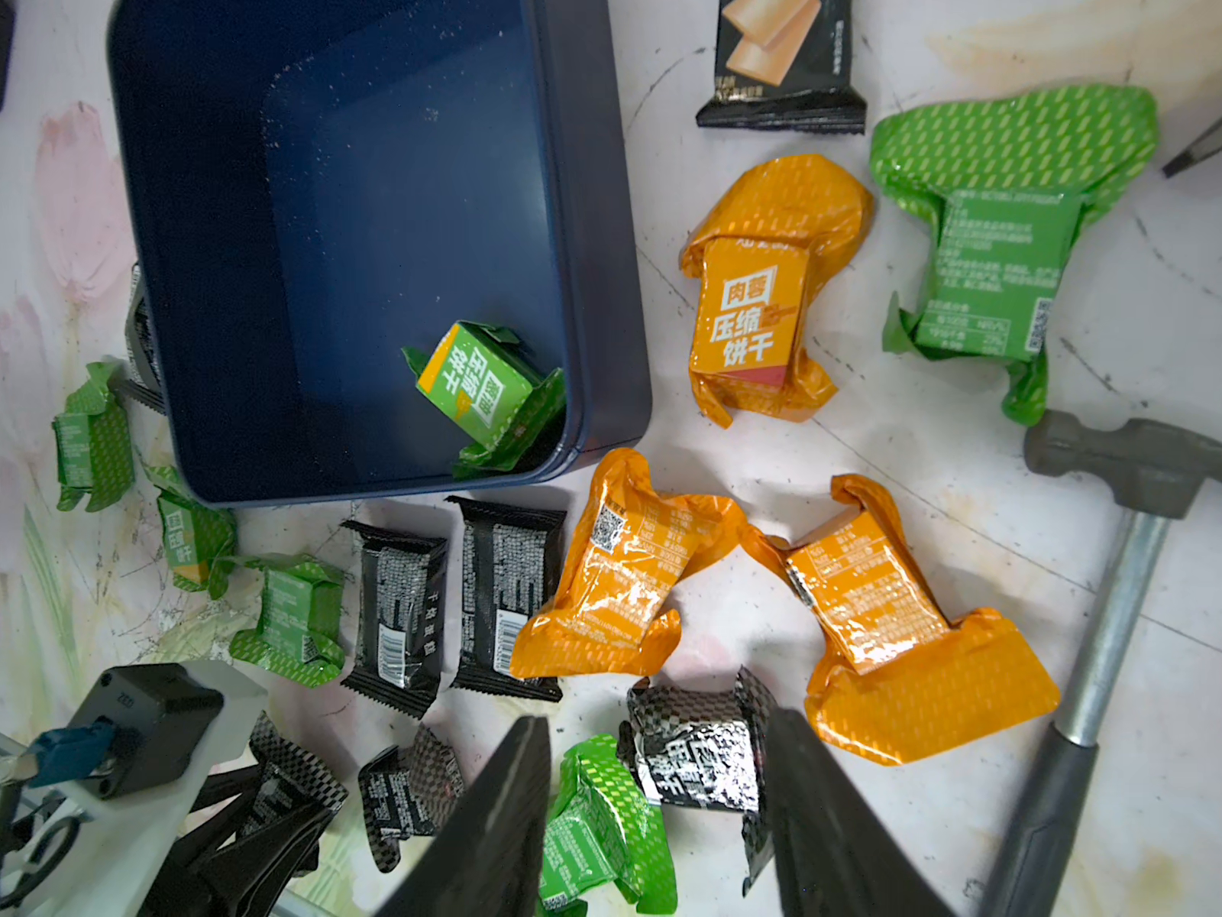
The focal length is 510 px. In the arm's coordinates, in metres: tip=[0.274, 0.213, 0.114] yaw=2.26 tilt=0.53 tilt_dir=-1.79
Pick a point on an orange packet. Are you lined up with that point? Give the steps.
Orange packet: pixel (784, 231)
Spot straight below the gripper: (747, 583)
Error right in the image ≈ 0.013 m
Error up in the image ≈ 0.112 m
Image right, in the arm's axes = (cos(yaw), sin(yaw)) = (cos(2.26), sin(2.26)) = (-0.636, 0.772)
Image up, in the arm's axes = (-sin(yaw), cos(yaw)) = (-0.772, -0.636)
Move = error right × image right + error up × image up = 0.013 × (-0.636, 0.772) + 0.112 × (-0.772, -0.636) = (-0.095, -0.061) m
New position = tip + move = (0.274, 0.213) + (-0.095, -0.061) = (0.179, 0.152) m
Distance to move = √((-0.095)² + (-0.061)²) = 0.113 m
Lined up (within 0.02 m)? 0.113 ≥ 0.02, so no
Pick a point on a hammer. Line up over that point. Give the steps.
Hammer: pixel (1151, 460)
Spot straight below the gripper: (747, 583)
Error right in the image ≈ 0.108 m
Error up in the image ≈ 0.047 m
Image right, in the arm's axes = (cos(yaw), sin(yaw)) = (cos(2.26), sin(2.26)) = (-0.636, 0.772)
Image up, in the arm's axes = (-sin(yaw), cos(yaw)) = (-0.772, -0.636)
Move = error right × image right + error up × image up = 0.108 × (-0.636, 0.772) + 0.047 × (-0.772, -0.636) = (-0.105, 0.053) m
New position = tip + move = (0.274, 0.213) + (-0.105, 0.053) = (0.169, 0.266) m
Distance to move = √((-0.105)² + 0.053²) = 0.118 m
Lined up before the move (within 0.02 m)? 0.118 ≥ 0.02, so no
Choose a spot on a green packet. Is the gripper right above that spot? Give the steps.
Green packet: pixel (1013, 170)
Spot straight below the gripper: (747, 583)
Error right in the image ≈ 0.076 m
Error up in the image ≈ 0.123 m
Image right, in the arm's axes = (cos(yaw), sin(yaw)) = (cos(2.26), sin(2.26)) = (-0.636, 0.772)
Image up, in the arm's axes = (-sin(yaw), cos(yaw)) = (-0.772, -0.636)
Move = error right × image right + error up × image up = 0.076 × (-0.636, 0.772) + 0.123 × (-0.772, -0.636) = (-0.143, -0.020) m
New position = tip + move = (0.274, 0.213) + (-0.143, -0.020) = (0.131, 0.193) m
Distance to move = √((-0.143)² + (-0.020)²) = 0.144 m
Lined up (within 0.02 m)? 0.144 ≥ 0.02, so no
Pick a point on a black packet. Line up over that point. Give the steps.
Black packet: pixel (509, 539)
Spot straight below the gripper: (747, 583)
Error right in the image ≈ -0.094 m
Error up in the image ≈ 0.012 m
Image right, in the arm's axes = (cos(yaw), sin(yaw)) = (cos(2.26), sin(2.26)) = (-0.636, 0.772)
Image up, in the arm's axes = (-sin(yaw), cos(yaw)) = (-0.772, -0.636)
Move = error right × image right + error up × image up = -0.094 × (-0.636, 0.772) + 0.012 × (-0.772, -0.636) = (0.051, -0.080) m
New position = tip + move = (0.274, 0.213) + (0.051, -0.080) = (0.325, 0.133) m
Distance to move = √(0.051² + (-0.080)²) = 0.095 m
Lined up before the move (within 0.02 m)? 0.095 ≥ 0.02, so no
